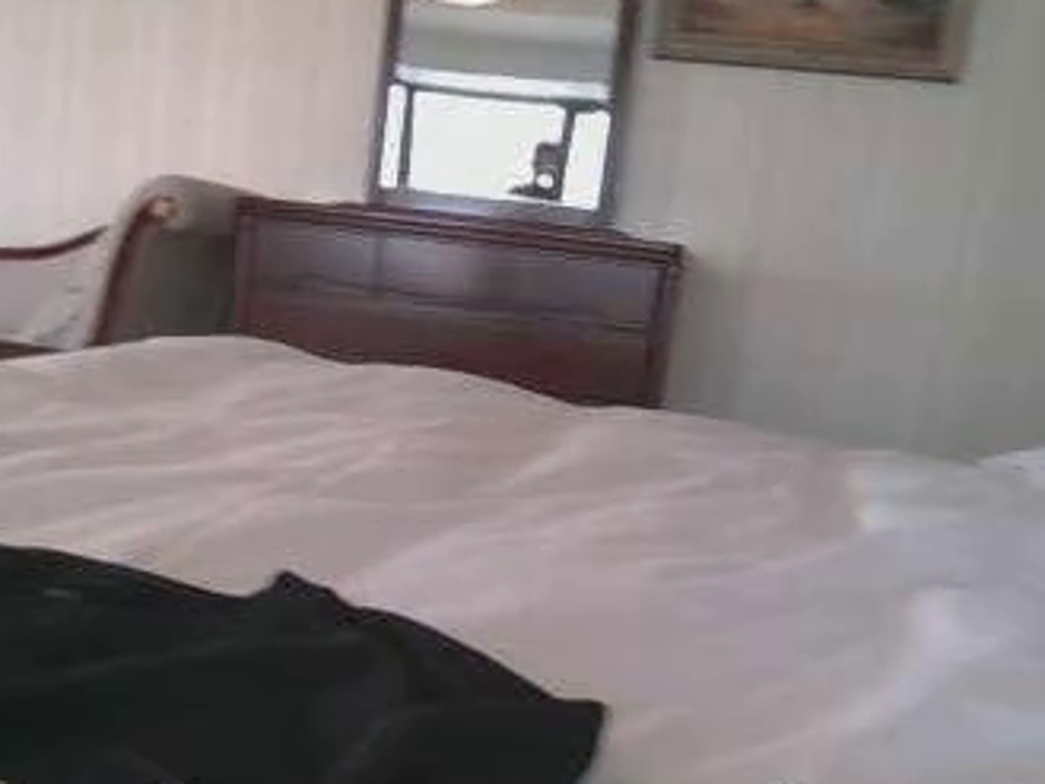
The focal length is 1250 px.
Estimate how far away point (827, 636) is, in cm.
64.5
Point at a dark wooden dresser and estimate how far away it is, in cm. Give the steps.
Pixel: (547, 309)
Opposite edges: (239, 278), (668, 324)
Span in pixels = sqrt((668 - 239)^2 + (324 - 278)^2) = 431 px
Actual span: about 112.5 cm
Depth = focal length * actual span / span in pixels = 1250 * 112.5 / 431 = 326.3 cm
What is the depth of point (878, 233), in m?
3.386
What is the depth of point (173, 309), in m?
3.350
